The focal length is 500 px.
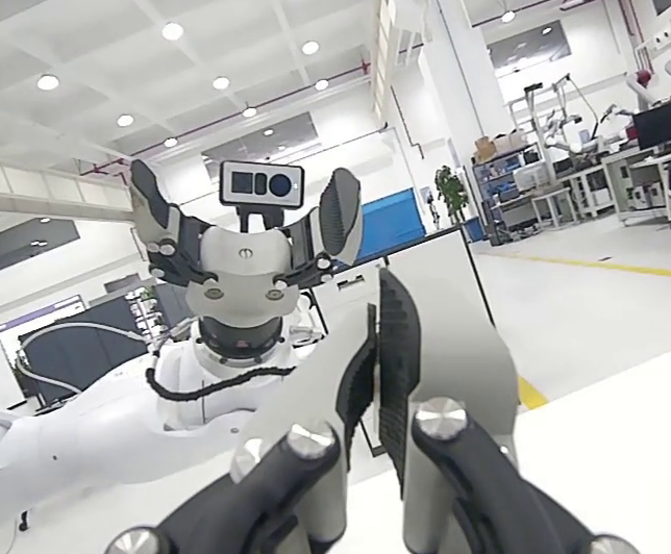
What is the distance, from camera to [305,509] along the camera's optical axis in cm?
8.2

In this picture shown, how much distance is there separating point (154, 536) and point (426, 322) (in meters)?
0.06

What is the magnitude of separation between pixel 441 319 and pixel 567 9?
315.36 inches

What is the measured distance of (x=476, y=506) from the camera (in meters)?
0.07

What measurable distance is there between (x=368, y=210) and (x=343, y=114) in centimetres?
507.6

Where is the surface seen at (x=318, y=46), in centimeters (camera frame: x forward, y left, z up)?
(640.7, 15.5, 289.8)

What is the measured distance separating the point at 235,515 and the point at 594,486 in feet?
1.55

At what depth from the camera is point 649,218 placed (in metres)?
4.88

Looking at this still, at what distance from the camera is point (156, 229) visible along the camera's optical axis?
11.36 inches

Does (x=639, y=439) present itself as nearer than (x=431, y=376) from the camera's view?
No

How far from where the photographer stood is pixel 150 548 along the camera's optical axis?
70 millimetres

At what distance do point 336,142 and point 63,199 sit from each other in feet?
11.78

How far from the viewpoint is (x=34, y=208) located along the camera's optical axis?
6233mm

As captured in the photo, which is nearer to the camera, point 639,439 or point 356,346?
point 356,346

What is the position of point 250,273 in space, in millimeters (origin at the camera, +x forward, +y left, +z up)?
(312, 49, 2)

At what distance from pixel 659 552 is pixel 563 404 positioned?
0.28 metres

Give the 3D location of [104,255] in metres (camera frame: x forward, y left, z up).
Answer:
(6.404, 2.864, 0.267)

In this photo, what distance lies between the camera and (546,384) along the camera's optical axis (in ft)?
7.93

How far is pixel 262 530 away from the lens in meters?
0.07

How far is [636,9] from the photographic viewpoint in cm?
644.4
